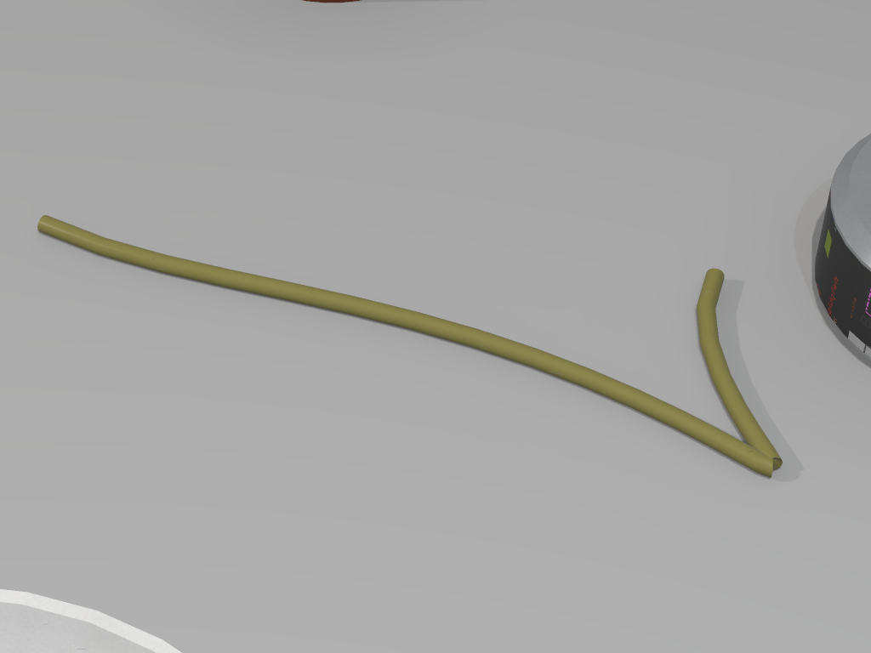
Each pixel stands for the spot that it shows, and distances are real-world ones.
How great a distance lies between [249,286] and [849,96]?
0.651ft

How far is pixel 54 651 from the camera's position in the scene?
35.6cm

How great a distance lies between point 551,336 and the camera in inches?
19.18

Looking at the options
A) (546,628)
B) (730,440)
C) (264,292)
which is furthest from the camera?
(264,292)

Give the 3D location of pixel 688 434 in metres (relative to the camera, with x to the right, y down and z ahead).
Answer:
(0.063, 0.027, 0.460)

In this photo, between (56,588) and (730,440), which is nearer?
(56,588)

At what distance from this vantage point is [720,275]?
19.62 inches

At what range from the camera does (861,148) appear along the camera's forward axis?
19.29 inches

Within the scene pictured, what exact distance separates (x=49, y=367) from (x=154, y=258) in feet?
0.144

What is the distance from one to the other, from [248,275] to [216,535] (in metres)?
0.086

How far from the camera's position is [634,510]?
0.444 meters

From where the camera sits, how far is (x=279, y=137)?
54.6 cm

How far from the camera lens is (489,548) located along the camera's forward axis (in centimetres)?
43.5

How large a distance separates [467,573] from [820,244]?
139 mm

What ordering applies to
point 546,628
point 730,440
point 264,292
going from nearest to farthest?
point 546,628 < point 730,440 < point 264,292

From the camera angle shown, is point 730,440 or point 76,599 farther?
point 730,440

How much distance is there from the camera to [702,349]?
18.93 inches

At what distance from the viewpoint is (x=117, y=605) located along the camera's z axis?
1.383 feet

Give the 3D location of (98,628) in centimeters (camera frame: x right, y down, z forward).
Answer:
(-6.4, 5.7, 35.0)

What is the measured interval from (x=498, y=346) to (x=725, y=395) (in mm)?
59

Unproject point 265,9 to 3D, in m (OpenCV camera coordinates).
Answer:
(-0.054, -0.101, 0.594)

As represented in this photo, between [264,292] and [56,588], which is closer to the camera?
[56,588]

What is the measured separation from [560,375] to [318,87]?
0.466ft
